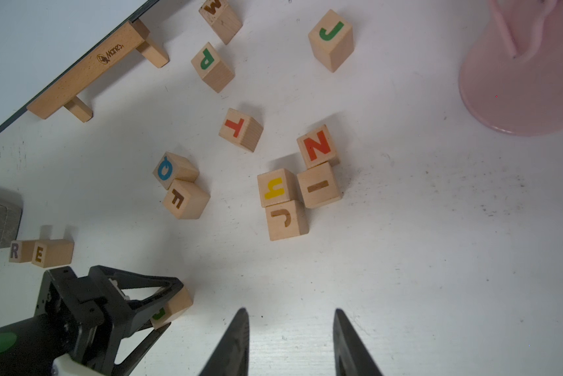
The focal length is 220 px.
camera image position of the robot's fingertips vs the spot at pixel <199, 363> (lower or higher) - Higher.
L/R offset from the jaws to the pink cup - 6.8 in right.
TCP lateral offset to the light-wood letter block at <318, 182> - 0.9 in right.
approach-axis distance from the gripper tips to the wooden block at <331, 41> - 6.8 in.
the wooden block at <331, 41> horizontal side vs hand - Right.
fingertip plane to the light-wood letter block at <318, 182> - 4.4 in.
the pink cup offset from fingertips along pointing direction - 4.8 in.
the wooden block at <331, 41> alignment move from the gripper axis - 1.4 in right, 4.5 in up.
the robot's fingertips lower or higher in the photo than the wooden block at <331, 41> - Lower.
